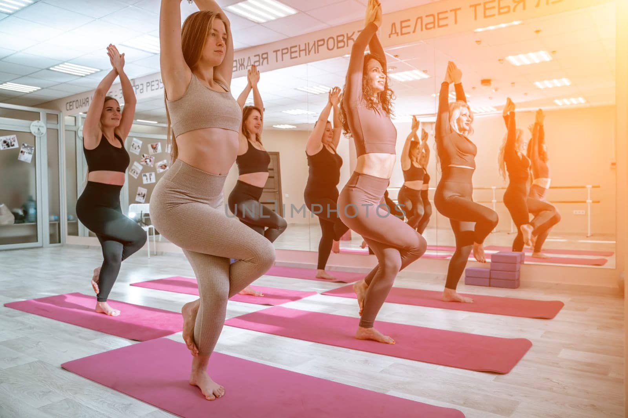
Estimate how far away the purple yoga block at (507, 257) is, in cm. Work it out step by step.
Endpoints: (491, 256), (524, 257)
Actual span: about 32.1 cm
Apparent span = sqrt((524 - 491)^2 + (257 - 256)^2) = 33 px
Focal length: about 460 px
Distance from the camera = focal length * actual span / apparent span = 460 * 32.1 / 33 = 447.5 cm
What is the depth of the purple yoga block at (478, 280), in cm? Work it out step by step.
Endpoints: (464, 280), (489, 282)
Actual span: about 24.7 cm
Apparent span = sqrt((489 - 464)^2 + (282 - 280)^2) = 25 px
Distance from the camera = focal length * actual span / apparent span = 460 * 24.7 / 25 = 454.5 cm
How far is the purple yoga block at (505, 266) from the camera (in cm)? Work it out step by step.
Endpoints: (489, 266), (520, 268)
Actual span: about 28.8 cm
Apparent span = sqrt((520 - 489)^2 + (268 - 266)^2) = 31 px
Distance from the camera = focal length * actual span / apparent span = 460 * 28.8 / 31 = 427.4 cm
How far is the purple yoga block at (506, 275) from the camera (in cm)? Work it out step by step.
Endpoints: (490, 274), (519, 275)
Actual span: about 28.3 cm
Apparent span = sqrt((519 - 490)^2 + (275 - 274)^2) = 29 px
Distance from the camera = focal length * actual span / apparent span = 460 * 28.3 / 29 = 448.9 cm
